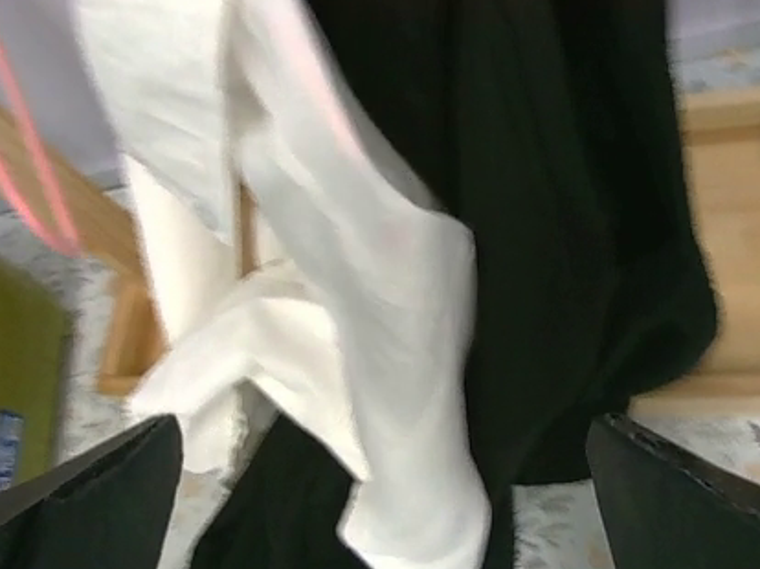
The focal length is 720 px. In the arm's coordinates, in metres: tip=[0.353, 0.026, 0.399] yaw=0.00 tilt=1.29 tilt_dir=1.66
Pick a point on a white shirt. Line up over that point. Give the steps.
White shirt: at (224, 92)
Spot straight below the gripper: (562, 567)
Error right in the image ≈ -0.041 m
Error up in the image ≈ 0.087 m
Image right, in the arm's axes = (cos(yaw), sin(yaw)) = (cos(0.00), sin(0.00)) = (1.000, 0.000)
Image up, in the arm's axes = (-sin(yaw), cos(yaw)) = (0.000, 1.000)
Move = error right × image right + error up × image up = -0.041 × (1.000, 0.000) + 0.087 × (0.000, 1.000) = (-0.041, 0.087) m
Goal = tip + move = (0.353, 0.026) + (-0.041, 0.087) = (0.312, 0.113) m
Distance to move = √((-0.041)² + 0.087²) = 0.096 m
Already lined up (within 0.02 m)? 0.096 ≥ 0.02, so no
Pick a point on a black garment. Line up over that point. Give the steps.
Black garment: at (489, 10)
Spot straight below the gripper: (562, 567)
Error right in the image ≈ 0.027 m (measured in the arm's xy plane; from this camera angle, the point appears left of the landing spot)
Error up in the image ≈ 0.106 m
Image right, in the arm's axes = (cos(yaw), sin(yaw)) = (cos(0.00), sin(0.00)) = (1.000, 0.000)
Image up, in the arm's axes = (-sin(yaw), cos(yaw)) = (0.000, 1.000)
Move = error right × image right + error up × image up = 0.027 × (1.000, 0.000) + 0.106 × (0.000, 1.000) = (0.027, 0.106) m
Goal = tip + move = (0.353, 0.026) + (0.027, 0.106) = (0.380, 0.132) m
Distance to move = √(0.027² + 0.106²) = 0.109 m
Already lined up (within 0.02 m)? 0.109 ≥ 0.02, so no
